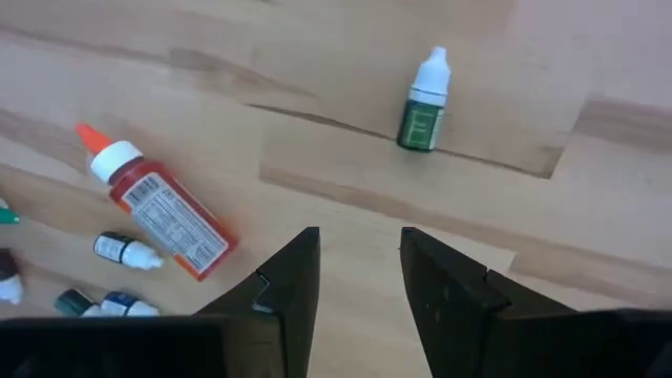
### To slide the small whitish bottle @ 118,247 away from the tiny bottle @ 427,95, which way do I push it, right or left, from the camera's view?
a: left
b: right
a

### Which edge of the image, right or left, is the gripper closer to than the small whitish bottle @ 118,247 is?
a: left
b: right
b

